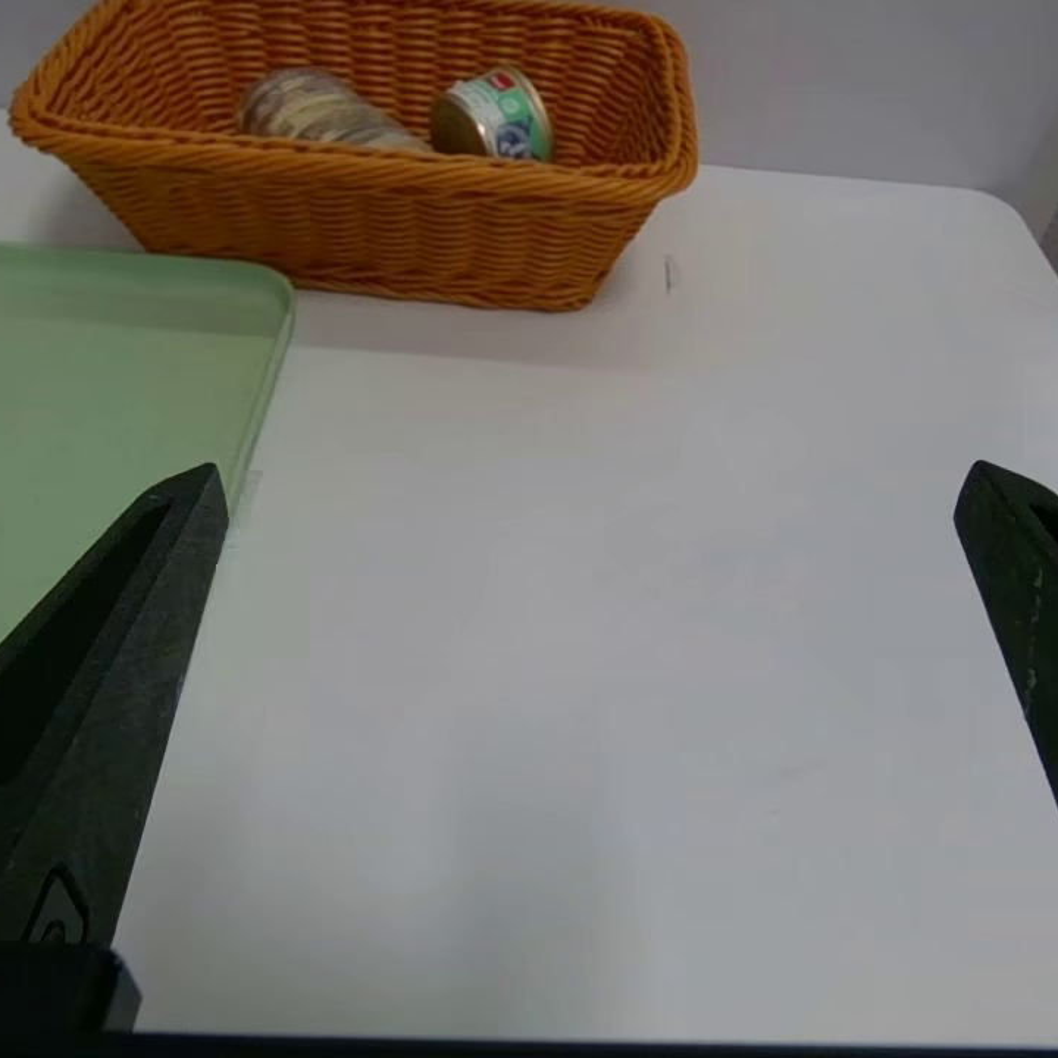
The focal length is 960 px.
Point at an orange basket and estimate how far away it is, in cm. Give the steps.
Pixel: (494, 232)
Edge pixels: (53, 155), (697, 155)
Span in pixels = 697 - 53 = 644 px
Physical span ≈ 26.9 cm
Depth = focal length · physical span / span in pixels = 960 · 26.9 / 644 = 40.1 cm
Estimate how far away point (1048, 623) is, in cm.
10.6
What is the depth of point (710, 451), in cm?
41.5
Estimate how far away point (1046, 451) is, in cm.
43.0
